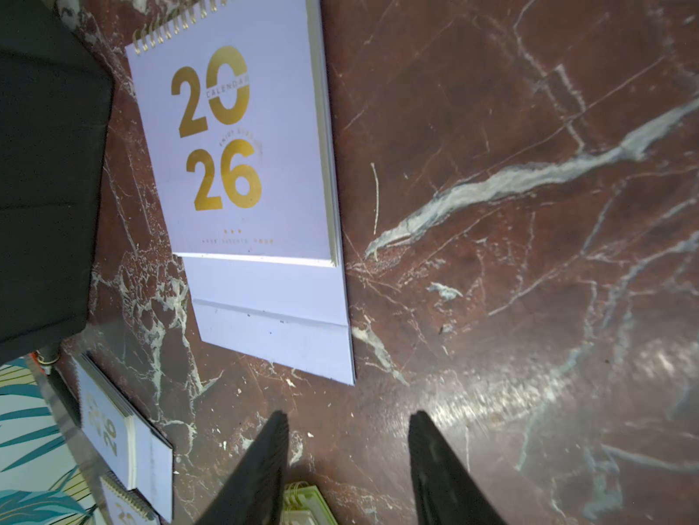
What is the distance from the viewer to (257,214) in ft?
0.577

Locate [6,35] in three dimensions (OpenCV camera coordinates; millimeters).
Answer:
(-228, -141, 191)

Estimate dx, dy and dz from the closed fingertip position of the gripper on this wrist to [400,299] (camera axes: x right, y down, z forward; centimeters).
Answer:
(2.8, -3.1, 6.4)

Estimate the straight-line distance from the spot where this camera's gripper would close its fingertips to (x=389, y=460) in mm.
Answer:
121

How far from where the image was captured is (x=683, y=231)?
0.101m

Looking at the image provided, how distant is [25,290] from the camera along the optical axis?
29.4 centimetres

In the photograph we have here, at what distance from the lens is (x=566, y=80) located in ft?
0.348

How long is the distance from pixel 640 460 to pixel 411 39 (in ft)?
0.627

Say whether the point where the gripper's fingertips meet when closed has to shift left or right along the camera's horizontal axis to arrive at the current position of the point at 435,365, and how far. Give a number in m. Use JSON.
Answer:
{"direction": "right", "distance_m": 0.046}

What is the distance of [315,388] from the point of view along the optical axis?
21.0cm

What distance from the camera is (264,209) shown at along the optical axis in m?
0.172

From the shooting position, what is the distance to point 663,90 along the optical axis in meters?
0.095

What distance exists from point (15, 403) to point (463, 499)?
38.60 inches

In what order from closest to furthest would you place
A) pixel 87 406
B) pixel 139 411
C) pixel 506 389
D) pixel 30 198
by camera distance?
1. pixel 506 389
2. pixel 30 198
3. pixel 139 411
4. pixel 87 406

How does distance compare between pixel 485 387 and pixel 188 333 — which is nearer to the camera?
pixel 485 387

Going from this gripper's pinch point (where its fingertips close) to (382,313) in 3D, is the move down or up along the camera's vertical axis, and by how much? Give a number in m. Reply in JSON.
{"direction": "up", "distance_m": 0.023}

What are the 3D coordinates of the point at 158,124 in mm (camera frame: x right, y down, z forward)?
(-132, -88, 201)

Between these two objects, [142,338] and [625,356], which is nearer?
[625,356]

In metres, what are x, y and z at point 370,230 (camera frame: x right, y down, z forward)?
(0.011, -0.016, 0.158)

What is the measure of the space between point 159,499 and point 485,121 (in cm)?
56.0

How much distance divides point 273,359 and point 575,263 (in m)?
0.191

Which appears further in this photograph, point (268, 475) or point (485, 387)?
point (485, 387)

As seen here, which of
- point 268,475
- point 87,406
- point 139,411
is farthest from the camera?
point 87,406

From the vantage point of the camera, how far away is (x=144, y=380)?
35.0cm

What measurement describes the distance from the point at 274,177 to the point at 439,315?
11.2 centimetres

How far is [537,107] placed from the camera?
112mm

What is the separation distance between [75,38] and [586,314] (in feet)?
1.298
